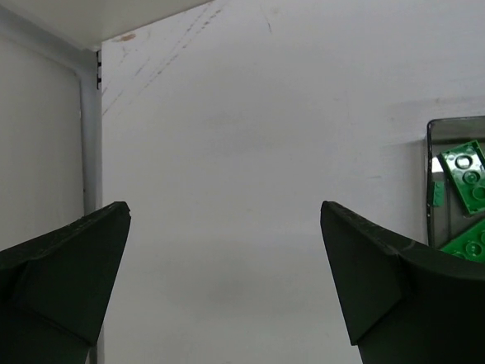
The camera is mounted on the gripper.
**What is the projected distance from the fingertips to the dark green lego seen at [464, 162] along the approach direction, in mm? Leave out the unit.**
118

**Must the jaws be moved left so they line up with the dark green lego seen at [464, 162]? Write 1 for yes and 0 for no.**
0

